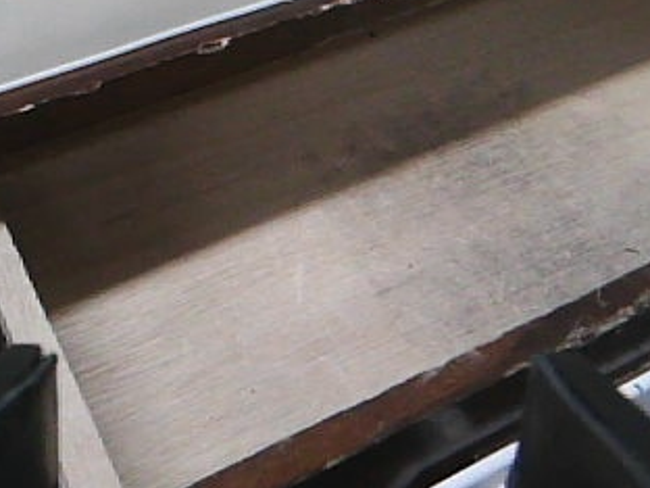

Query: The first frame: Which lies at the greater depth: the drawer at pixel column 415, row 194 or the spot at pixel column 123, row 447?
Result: The drawer at pixel column 415, row 194.
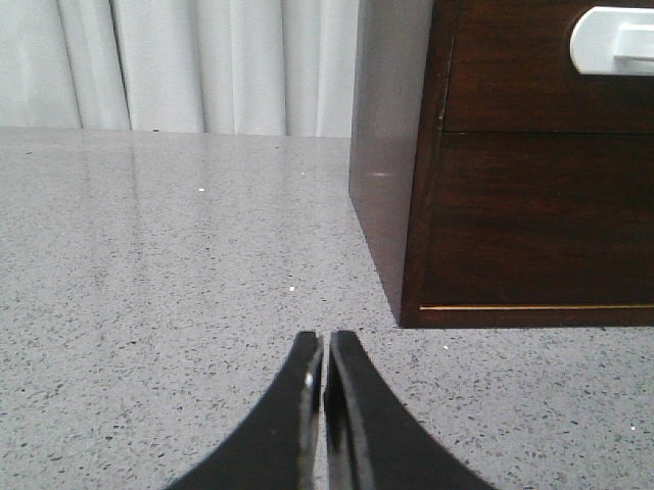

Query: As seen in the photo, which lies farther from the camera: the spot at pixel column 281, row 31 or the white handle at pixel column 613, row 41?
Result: The spot at pixel column 281, row 31.
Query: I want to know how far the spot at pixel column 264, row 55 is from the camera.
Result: 706 millimetres.
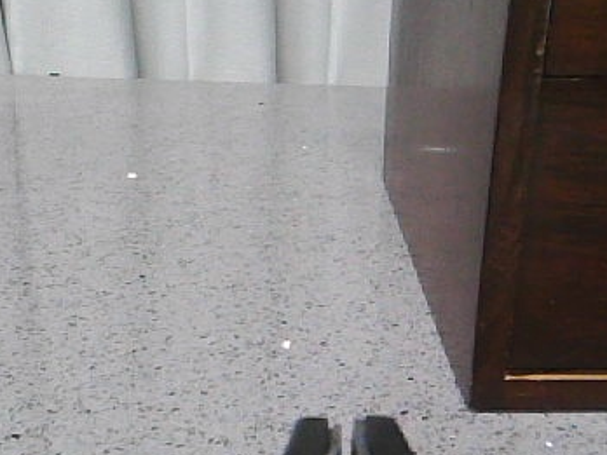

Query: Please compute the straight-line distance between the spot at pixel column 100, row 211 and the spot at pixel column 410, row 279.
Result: 176 millimetres.
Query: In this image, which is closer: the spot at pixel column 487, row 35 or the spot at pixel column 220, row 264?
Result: The spot at pixel column 487, row 35.
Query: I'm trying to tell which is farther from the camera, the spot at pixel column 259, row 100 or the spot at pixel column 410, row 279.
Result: The spot at pixel column 259, row 100.
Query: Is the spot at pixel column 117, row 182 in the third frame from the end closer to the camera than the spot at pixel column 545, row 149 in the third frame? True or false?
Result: False.
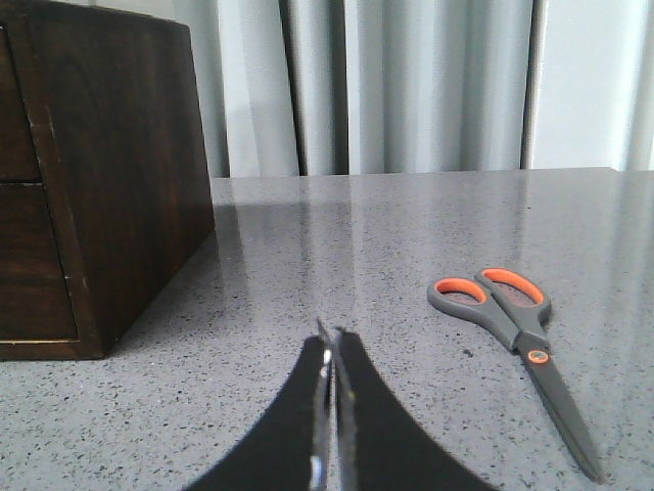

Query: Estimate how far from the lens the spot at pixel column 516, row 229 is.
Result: 503 millimetres.
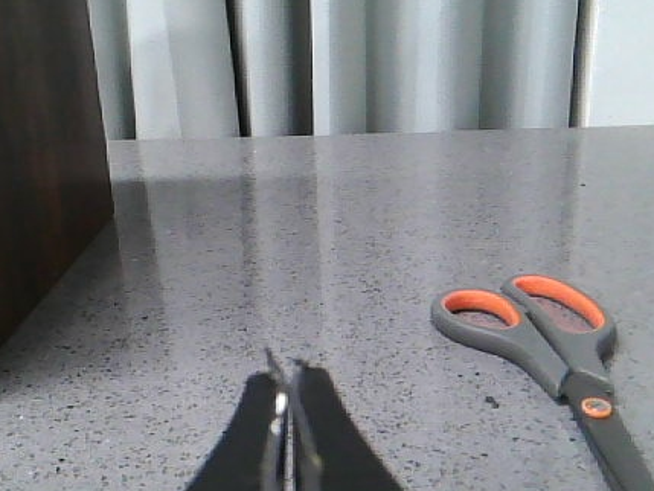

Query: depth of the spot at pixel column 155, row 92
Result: 750 millimetres.
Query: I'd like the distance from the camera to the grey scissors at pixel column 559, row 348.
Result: 328 millimetres.
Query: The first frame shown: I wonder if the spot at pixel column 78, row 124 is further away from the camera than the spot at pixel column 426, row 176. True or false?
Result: False.
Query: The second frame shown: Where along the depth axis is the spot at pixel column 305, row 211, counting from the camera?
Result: 465 millimetres.
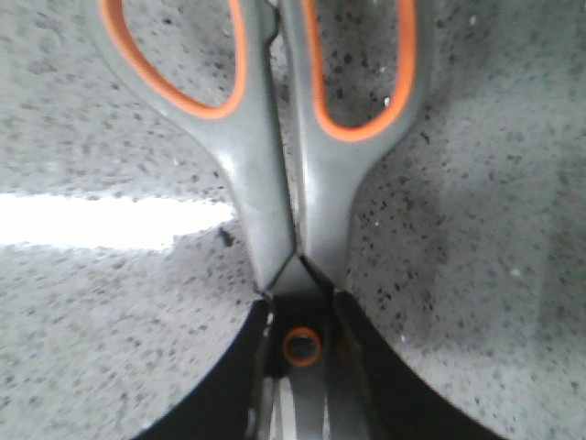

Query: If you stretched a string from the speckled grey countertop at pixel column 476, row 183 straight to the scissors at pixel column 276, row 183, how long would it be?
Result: 78 millimetres.
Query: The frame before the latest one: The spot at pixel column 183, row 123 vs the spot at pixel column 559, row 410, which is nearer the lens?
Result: The spot at pixel column 559, row 410.
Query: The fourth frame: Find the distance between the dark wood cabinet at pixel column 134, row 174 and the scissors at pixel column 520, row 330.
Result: 278 millimetres.
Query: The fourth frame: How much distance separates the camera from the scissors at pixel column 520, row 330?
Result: 309 millimetres.
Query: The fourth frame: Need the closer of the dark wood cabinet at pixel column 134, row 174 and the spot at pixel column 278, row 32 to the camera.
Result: The dark wood cabinet at pixel column 134, row 174.
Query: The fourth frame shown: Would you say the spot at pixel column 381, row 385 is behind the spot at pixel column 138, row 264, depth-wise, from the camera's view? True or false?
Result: False.
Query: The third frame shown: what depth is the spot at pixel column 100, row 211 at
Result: 461 millimetres.
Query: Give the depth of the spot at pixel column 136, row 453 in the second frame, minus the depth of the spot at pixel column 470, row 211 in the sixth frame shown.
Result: 52 millimetres.
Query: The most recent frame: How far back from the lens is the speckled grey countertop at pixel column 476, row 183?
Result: 151 millimetres.
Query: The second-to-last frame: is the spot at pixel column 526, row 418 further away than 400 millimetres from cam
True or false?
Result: False.
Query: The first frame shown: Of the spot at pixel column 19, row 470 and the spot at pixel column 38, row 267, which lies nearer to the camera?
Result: The spot at pixel column 19, row 470.
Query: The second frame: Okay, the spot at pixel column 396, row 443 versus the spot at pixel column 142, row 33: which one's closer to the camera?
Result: The spot at pixel column 396, row 443.
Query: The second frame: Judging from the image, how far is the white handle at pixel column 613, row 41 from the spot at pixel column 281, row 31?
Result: 549 millimetres.
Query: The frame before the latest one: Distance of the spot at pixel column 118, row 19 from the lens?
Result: 735 millimetres.
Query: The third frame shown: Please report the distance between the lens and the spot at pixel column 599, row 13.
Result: 239 millimetres.
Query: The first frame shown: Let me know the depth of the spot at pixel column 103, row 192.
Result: 351 millimetres.
